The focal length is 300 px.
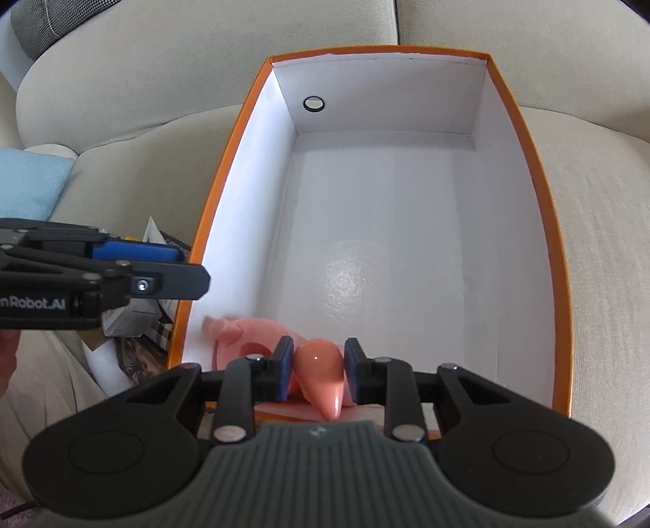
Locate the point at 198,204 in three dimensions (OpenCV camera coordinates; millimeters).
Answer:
(-148, -83, 315)

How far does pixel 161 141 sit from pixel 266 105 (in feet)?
0.876

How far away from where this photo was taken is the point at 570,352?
0.351 ft

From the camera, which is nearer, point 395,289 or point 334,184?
point 395,289

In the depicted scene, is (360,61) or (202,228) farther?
(360,61)

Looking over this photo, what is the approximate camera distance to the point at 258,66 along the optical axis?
1.215 feet

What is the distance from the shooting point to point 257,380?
9.2cm

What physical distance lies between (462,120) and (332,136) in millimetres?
144

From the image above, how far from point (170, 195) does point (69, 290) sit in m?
0.288

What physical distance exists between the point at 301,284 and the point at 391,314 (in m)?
0.079

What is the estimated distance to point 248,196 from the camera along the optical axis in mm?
227

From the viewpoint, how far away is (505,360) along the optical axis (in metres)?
0.187

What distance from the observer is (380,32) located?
12.55 inches

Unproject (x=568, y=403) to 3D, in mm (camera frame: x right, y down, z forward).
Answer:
(112, 59, 99)

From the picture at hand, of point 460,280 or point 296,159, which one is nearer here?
point 460,280

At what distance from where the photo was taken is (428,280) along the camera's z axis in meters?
0.238

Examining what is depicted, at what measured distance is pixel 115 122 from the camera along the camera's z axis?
43.9 cm
